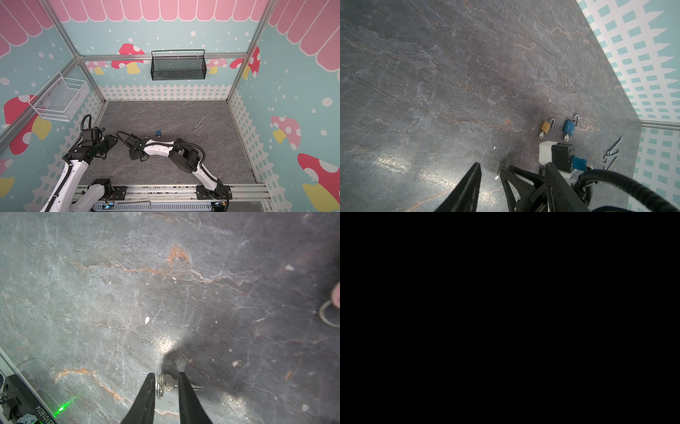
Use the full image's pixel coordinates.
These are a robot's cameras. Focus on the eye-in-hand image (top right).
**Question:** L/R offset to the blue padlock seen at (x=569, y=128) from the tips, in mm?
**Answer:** right: 173 mm

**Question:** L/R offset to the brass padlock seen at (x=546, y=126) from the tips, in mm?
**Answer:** right: 92 mm

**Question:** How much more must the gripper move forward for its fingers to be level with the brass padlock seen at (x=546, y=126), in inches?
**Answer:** 7.4 in

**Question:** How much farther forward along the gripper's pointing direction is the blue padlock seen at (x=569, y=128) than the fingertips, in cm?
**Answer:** 21.9 cm

